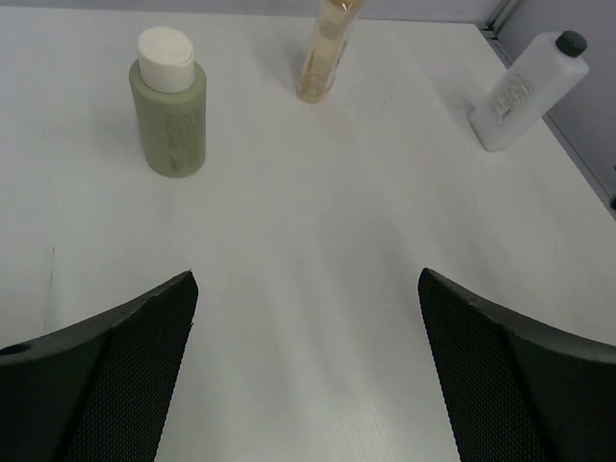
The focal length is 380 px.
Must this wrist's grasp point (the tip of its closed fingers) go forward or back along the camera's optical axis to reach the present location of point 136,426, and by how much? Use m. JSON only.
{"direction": "back", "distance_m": 0.051}

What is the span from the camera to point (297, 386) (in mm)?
373

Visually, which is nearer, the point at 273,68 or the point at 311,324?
the point at 311,324

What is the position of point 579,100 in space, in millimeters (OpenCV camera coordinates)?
(523, -260, 724)

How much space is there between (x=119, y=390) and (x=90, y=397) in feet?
0.04

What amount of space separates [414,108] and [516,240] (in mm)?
260

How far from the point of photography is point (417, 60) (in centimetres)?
67.8

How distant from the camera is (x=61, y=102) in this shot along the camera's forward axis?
45.2cm

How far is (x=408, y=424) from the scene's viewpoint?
15.07 inches

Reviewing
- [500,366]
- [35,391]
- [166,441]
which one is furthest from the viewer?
[166,441]

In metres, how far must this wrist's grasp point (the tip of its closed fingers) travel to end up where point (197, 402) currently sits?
0.26

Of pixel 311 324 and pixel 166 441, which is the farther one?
pixel 311 324

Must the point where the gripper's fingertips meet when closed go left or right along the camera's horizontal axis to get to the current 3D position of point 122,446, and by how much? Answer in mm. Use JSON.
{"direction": "left", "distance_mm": 45}

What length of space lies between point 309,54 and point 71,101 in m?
0.30

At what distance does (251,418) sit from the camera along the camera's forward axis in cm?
35.0

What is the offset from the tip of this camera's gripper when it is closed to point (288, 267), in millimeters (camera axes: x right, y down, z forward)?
(-24, 20, 279)

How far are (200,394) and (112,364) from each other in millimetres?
293

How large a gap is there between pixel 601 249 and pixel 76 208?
2.358 feet

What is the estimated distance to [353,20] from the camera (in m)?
0.46

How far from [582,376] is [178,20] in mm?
662

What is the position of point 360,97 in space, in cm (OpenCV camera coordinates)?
(7.7, -21.4, 59.0)

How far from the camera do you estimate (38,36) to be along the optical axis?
0.49 metres

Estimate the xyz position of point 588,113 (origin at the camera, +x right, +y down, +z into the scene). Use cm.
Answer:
(53.4, -23.3, 71.6)

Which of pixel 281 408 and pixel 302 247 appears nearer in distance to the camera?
pixel 281 408

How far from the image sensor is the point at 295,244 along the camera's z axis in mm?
444

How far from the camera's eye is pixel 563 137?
718 mm

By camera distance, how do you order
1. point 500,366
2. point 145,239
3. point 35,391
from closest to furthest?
point 35,391 → point 500,366 → point 145,239
